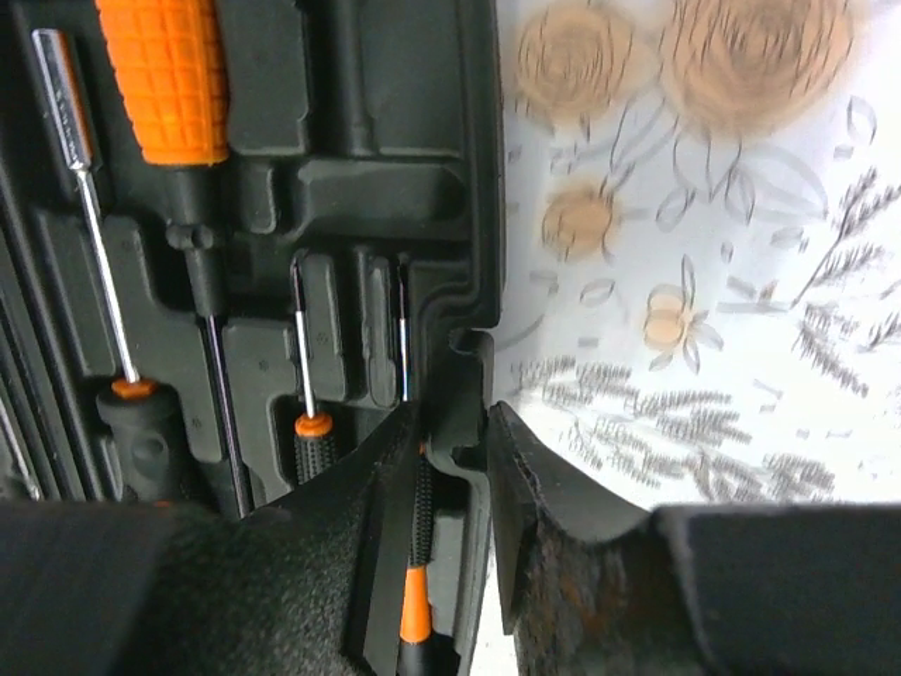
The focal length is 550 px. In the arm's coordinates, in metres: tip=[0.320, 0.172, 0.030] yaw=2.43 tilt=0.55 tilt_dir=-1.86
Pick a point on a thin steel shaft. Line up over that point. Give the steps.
Thin steel shaft: pixel (58, 73)
Where the gripper would land: (452, 413)
Gap right in the picture ≈ -0.106 m
Gap up in the picture ≈ 0.086 m
Picture right, in the arm's axes = (cos(yaw), sin(yaw)) = (cos(2.43), sin(2.43)) = (-0.757, 0.653)
Picture up, in the arm's axes = (-sin(yaw), cos(yaw)) = (-0.653, -0.757)
Move = gap right × picture right + gap up × picture up = -0.106 × (-0.757, 0.653) + 0.086 × (-0.653, -0.757) = (0.024, -0.134) m
Goal = tip + move = (0.320, 0.172) + (0.024, -0.134) = (0.344, 0.038) m
Distance to move = √(0.024² + (-0.134)²) = 0.136 m
Already lined up (within 0.02 m)? 0.136 ≥ 0.02, so no
